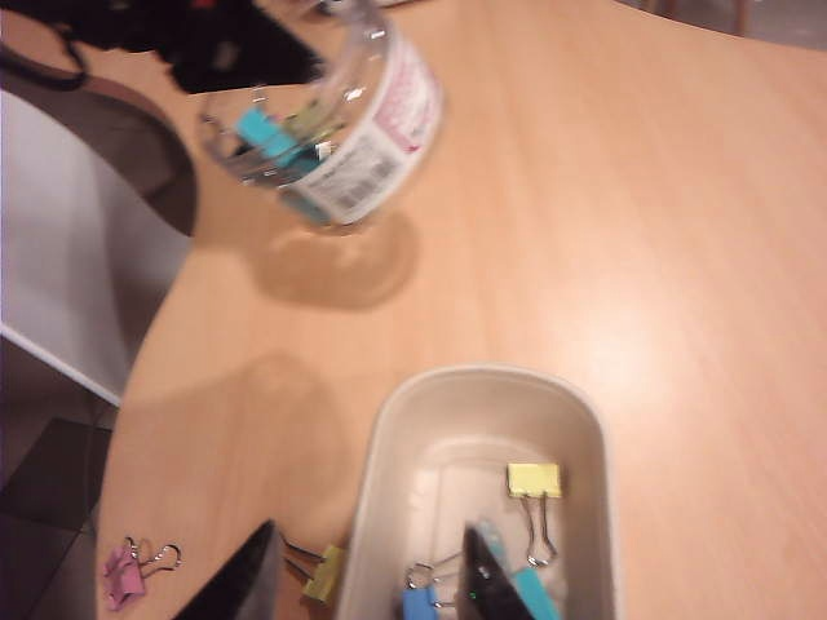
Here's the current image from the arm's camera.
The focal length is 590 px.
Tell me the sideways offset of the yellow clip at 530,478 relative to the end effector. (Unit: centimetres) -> right: 6.2 cm
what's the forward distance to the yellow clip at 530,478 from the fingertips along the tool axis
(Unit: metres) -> 0.152 m
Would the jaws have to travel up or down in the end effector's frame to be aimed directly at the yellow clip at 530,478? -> down
